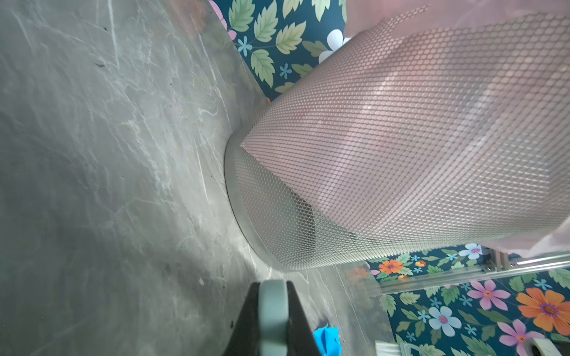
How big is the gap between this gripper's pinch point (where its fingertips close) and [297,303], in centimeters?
2.0

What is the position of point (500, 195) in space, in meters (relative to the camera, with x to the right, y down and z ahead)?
(0.140, 0.009, 0.122)

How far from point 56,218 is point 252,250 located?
162 millimetres

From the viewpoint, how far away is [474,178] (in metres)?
0.123

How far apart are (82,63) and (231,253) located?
183mm

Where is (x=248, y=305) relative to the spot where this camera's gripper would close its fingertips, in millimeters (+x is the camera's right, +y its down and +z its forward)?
(-9, -5, -17)

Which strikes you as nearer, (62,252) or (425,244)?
(62,252)

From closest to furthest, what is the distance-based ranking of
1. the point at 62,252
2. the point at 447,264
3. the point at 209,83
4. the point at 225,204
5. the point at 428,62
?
1. the point at 62,252
2. the point at 428,62
3. the point at 225,204
4. the point at 209,83
5. the point at 447,264

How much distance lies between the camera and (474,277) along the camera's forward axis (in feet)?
2.323

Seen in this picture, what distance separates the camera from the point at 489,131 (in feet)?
0.375

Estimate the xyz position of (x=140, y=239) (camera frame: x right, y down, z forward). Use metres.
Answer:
(-0.089, 0.037, 0.133)

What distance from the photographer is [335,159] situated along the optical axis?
17.2 cm

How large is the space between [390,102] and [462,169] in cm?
6.1

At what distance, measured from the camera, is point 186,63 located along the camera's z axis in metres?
0.248

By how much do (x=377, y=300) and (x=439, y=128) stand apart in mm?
750

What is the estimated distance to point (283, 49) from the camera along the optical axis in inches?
17.26

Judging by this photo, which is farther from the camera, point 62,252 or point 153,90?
point 153,90

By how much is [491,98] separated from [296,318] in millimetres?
150

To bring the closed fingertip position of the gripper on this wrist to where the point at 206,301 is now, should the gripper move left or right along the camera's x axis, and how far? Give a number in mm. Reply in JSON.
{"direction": "left", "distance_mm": 52}

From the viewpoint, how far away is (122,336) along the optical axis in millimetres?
108

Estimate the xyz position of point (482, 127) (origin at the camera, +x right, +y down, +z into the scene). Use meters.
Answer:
(0.122, -0.029, 0.115)

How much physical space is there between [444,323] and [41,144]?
104.5cm

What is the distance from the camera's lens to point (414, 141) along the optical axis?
13.6 cm

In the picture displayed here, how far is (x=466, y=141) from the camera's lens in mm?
121

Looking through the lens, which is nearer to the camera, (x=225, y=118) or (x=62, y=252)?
(x=62, y=252)

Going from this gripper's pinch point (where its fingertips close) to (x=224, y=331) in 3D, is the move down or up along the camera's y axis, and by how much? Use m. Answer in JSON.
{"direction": "down", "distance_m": 0.063}

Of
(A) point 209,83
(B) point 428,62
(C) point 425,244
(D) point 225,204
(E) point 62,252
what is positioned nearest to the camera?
(E) point 62,252
